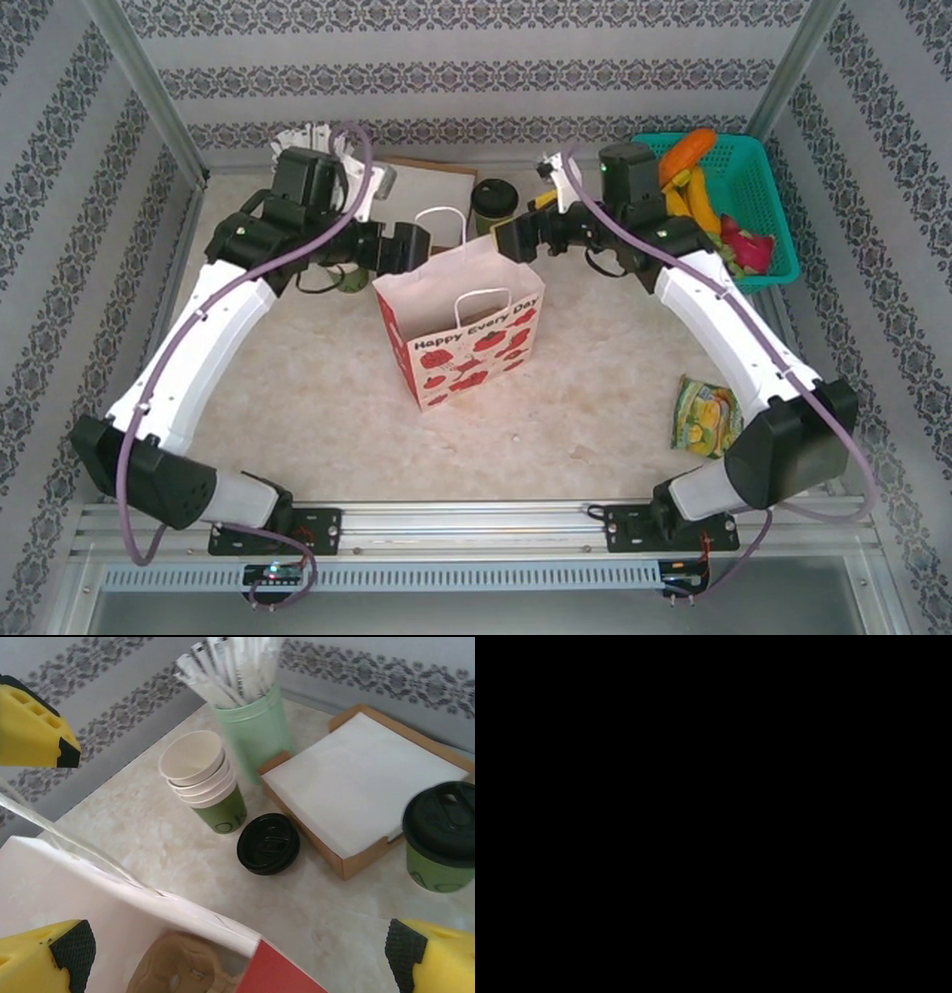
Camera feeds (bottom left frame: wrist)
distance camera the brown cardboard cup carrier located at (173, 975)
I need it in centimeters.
About 37.0 cm
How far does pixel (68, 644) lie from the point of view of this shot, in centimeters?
About 58.6 cm
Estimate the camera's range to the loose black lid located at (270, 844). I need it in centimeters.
About 43.6 cm
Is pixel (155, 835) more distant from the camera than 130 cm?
No
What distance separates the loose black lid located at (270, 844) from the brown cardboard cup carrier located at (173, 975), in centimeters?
About 21.0 cm
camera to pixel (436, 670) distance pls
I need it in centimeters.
About 42.5 cm
